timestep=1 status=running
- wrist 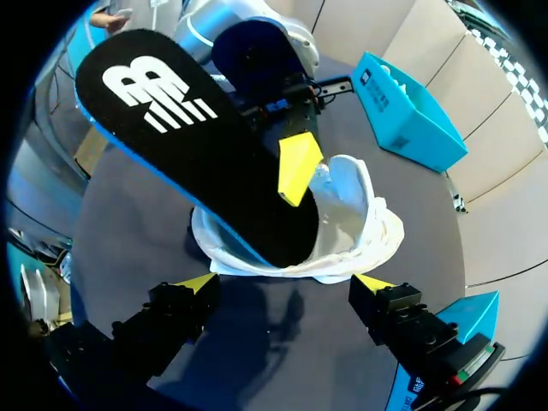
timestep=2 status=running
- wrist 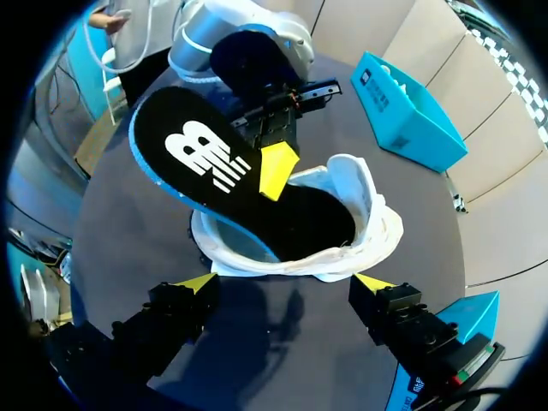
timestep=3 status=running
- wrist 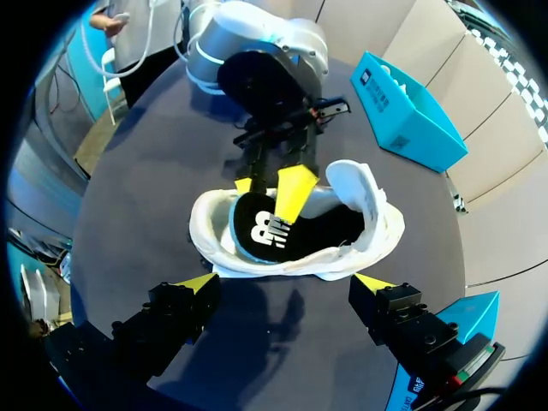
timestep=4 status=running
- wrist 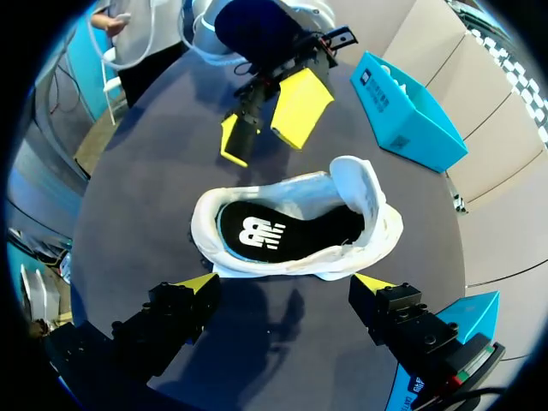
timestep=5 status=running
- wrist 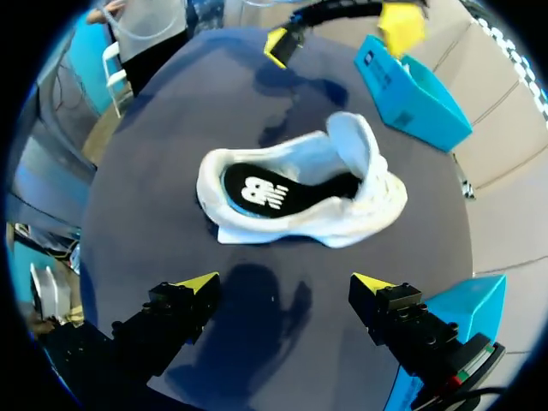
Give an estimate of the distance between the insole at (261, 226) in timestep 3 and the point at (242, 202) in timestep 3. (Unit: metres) Roughly 0.023 m in a straight line.
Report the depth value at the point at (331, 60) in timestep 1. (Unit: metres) The point at (331, 60) in timestep 1 sits about 0.564 m away.
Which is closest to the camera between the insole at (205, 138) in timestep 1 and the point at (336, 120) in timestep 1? Closer: the insole at (205, 138) in timestep 1
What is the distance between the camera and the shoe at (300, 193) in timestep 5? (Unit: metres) Maybe 0.208 m.
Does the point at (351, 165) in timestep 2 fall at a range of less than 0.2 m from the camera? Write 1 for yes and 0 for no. 1
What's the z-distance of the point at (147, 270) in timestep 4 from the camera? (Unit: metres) Around 0.189 m.
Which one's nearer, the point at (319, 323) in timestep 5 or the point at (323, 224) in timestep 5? The point at (323, 224) in timestep 5 is nearer.
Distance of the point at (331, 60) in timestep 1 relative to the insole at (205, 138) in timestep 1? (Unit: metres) Straight line: 0.834 m.
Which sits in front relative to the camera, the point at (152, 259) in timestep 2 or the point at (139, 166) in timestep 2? the point at (152, 259) in timestep 2
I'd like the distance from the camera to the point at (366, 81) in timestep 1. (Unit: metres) Roughly 0.403 m from the viewpoint.
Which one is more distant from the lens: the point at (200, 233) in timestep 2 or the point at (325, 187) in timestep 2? The more distant is the point at (325, 187) in timestep 2.
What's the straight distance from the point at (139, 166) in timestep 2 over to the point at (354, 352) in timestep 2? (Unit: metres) That's roughly 0.480 m.
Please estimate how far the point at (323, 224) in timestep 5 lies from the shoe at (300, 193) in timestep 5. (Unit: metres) 0.050 m
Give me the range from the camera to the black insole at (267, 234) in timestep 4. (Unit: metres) The camera is 0.173 m from the black insole at (267, 234) in timestep 4.
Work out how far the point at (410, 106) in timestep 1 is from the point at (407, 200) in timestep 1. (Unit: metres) That's roughly 0.208 m.
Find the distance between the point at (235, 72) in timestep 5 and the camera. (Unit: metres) It's about 0.336 m away.
